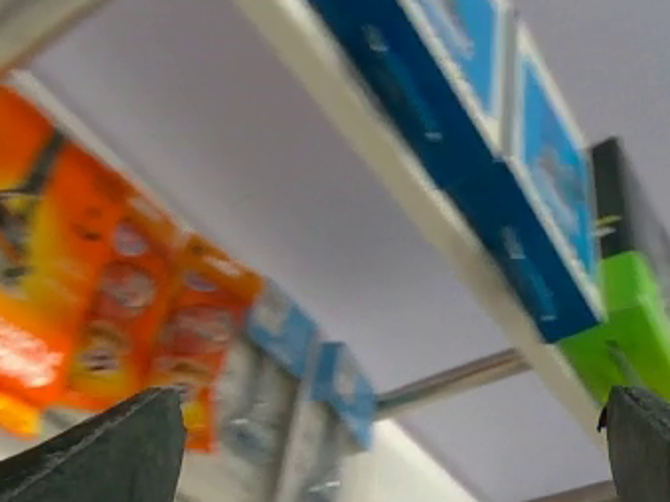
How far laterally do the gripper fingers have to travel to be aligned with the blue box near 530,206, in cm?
right 5.5 centimeters

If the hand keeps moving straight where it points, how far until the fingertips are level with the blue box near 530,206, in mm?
179 millimeters

